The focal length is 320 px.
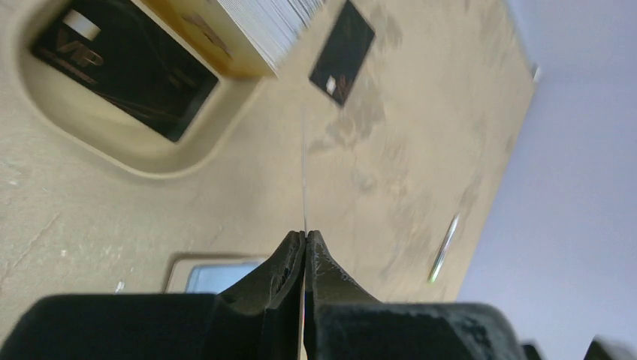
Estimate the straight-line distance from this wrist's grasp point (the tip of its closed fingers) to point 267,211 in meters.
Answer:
0.147

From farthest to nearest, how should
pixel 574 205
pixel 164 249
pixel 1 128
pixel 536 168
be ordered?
pixel 536 168
pixel 574 205
pixel 164 249
pixel 1 128

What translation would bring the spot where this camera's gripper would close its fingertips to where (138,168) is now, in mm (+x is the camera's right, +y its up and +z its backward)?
(-109, 34, -54)

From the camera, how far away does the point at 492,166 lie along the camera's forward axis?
65.8 centimetres

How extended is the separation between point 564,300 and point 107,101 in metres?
0.789

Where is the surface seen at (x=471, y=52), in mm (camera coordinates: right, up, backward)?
(218, 192, -472)

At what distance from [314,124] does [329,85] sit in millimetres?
40

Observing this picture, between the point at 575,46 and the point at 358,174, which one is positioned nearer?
the point at 358,174

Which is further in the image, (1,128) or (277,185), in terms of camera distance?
(277,185)

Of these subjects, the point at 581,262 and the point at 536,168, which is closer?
the point at 581,262

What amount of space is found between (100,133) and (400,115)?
308 mm

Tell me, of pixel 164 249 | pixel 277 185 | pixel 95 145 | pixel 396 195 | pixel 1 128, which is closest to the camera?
pixel 1 128

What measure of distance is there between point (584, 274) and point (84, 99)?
2.625 ft

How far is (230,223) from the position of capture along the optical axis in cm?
26.5

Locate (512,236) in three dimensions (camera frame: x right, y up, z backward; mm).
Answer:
(417, -118, -705)

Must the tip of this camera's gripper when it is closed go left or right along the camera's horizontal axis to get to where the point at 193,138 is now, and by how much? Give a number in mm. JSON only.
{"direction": "left", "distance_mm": 80}

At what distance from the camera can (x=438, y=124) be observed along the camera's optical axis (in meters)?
0.459

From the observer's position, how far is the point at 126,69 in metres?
0.183

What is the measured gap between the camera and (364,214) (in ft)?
1.289

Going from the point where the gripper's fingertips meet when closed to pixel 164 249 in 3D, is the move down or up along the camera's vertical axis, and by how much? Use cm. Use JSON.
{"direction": "down", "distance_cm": 2.3}

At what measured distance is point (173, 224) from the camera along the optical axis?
0.233m

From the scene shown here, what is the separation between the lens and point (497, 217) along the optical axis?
0.733 meters

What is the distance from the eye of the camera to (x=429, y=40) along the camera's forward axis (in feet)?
1.286

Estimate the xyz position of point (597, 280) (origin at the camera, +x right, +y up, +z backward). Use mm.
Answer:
(514, -182, -599)

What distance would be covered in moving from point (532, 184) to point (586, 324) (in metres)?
0.285

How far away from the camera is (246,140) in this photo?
255 mm

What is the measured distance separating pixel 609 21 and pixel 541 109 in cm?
24.5
